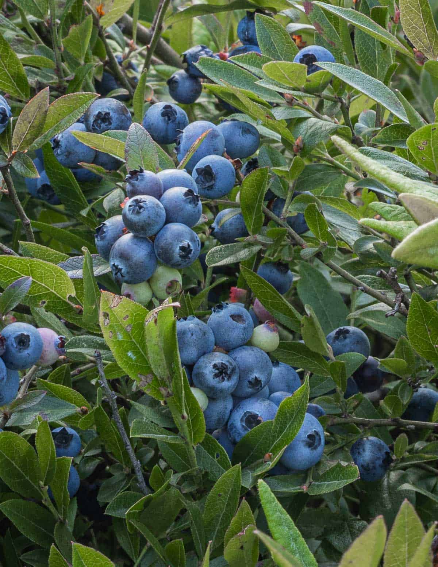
Q1. Pick the larger object: the blueberry seen at column 305, row 445 or the branch seen at column 119, row 423.
A1. branch

Q2. The unripe green berry seen at column 165, row 282 or the green leaf seen at column 126, row 333: which one is farther away from the camera?
A2. unripe green berry

